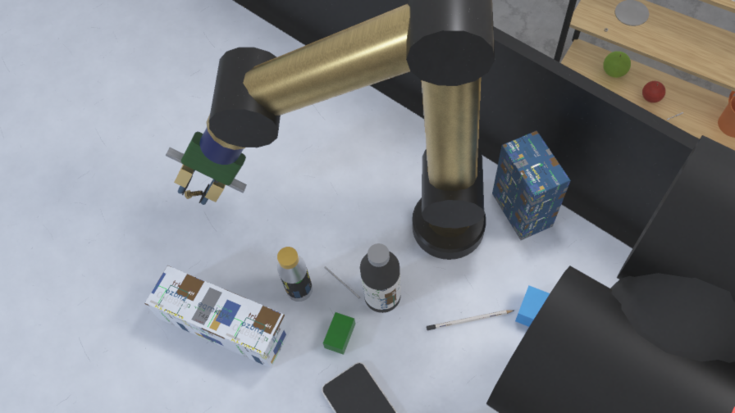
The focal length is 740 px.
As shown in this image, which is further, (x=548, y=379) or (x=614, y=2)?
(x=614, y=2)

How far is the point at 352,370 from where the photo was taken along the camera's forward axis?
1101 mm

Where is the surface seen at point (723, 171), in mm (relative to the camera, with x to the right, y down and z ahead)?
(197, -19, 407)

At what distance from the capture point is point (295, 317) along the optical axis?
1153 millimetres

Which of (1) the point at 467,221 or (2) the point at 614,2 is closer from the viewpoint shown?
(1) the point at 467,221

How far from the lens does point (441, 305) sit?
1150 millimetres

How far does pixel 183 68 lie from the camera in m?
1.40

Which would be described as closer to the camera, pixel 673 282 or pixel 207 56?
pixel 673 282

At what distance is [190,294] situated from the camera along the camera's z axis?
1.10 metres

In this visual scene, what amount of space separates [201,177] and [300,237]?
0.21 m

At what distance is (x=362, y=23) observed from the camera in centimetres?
82.5

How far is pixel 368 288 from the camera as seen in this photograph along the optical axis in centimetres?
107.4

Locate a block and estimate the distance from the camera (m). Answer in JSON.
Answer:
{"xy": [339, 333], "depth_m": 1.111}

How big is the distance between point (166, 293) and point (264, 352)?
0.589ft

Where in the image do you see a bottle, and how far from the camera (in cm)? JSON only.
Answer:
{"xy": [381, 279], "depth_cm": 104.1}

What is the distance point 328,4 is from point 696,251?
0.99 m

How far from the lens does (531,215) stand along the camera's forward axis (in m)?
1.12

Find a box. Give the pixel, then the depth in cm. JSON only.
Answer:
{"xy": [529, 184], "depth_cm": 106.7}

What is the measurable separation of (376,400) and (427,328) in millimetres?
135

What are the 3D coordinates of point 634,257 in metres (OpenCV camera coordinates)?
(0.153, 0.029, 0.423)
